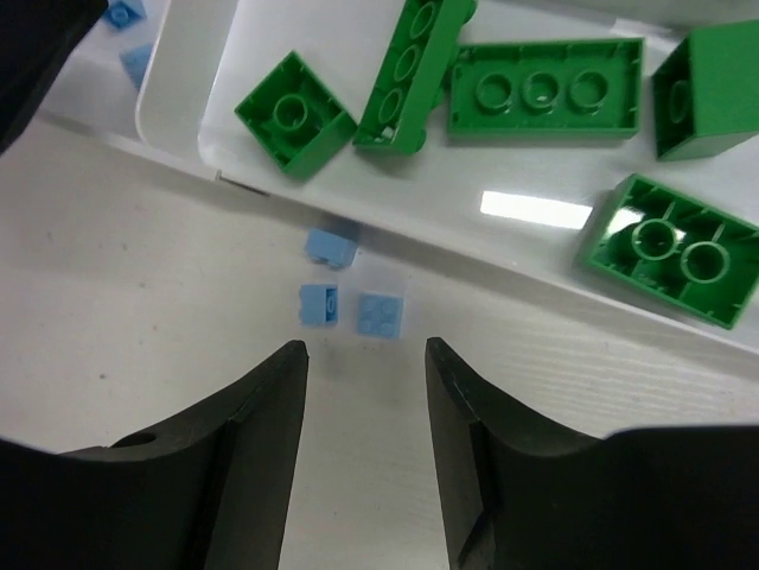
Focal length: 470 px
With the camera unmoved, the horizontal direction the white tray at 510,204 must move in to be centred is left.
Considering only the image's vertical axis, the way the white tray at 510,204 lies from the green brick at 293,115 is down.
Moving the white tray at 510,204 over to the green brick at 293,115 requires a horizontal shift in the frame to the left.
